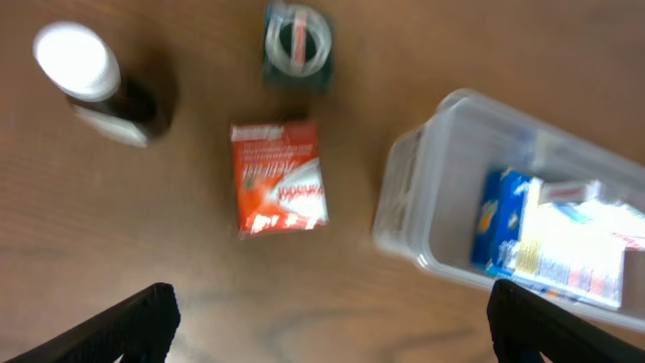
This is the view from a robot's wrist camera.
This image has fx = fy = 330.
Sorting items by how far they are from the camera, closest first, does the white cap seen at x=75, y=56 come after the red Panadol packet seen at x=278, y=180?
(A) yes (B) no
B

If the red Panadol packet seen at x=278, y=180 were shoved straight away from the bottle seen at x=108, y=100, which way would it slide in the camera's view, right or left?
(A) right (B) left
A

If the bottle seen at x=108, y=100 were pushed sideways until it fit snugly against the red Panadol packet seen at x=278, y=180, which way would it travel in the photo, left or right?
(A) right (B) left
A

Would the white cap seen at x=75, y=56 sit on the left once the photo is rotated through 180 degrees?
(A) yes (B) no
B

